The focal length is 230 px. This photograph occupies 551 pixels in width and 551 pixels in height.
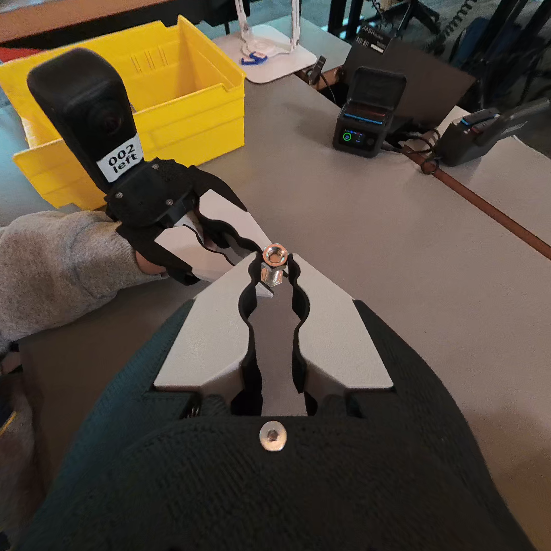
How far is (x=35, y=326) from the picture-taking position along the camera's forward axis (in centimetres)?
24.7

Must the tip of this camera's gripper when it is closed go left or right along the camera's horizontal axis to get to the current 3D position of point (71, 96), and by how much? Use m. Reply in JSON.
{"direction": "left", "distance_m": 0.107}

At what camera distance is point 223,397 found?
0.228ft

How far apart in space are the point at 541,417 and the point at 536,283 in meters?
0.151

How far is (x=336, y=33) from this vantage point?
1772 mm

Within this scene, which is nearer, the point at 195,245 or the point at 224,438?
the point at 224,438

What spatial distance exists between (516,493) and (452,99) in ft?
1.711

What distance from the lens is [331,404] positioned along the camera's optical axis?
59 millimetres

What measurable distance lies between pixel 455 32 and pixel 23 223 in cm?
312.2

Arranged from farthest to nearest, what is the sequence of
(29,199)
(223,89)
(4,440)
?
(29,199) → (223,89) → (4,440)

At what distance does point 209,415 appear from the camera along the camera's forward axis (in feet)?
0.187

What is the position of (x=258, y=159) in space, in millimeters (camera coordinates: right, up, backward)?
(-29, 190, -380)

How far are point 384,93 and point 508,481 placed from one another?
18.41 inches

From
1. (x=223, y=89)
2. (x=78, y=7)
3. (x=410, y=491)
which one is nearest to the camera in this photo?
(x=410, y=491)

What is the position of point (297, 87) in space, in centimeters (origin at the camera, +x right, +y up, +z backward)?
(4.4, 38.0, -46.7)

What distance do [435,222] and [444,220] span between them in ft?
0.047

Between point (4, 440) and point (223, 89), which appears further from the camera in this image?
point (223, 89)

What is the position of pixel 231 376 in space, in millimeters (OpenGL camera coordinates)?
(-13, -30, -68)

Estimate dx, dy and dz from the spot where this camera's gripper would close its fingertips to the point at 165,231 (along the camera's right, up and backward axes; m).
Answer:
(-0.088, 0.022, -0.032)

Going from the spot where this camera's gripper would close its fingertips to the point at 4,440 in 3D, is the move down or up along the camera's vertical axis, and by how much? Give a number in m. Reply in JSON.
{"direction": "down", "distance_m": 0.159}

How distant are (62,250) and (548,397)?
0.495 meters

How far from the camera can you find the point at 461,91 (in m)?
0.375

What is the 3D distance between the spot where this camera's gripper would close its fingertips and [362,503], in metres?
0.125

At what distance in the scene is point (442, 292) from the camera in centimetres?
27.6

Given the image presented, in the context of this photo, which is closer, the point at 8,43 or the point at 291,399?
the point at 291,399

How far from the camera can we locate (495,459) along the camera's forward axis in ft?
0.677

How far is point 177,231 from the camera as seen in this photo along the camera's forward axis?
0.186 meters
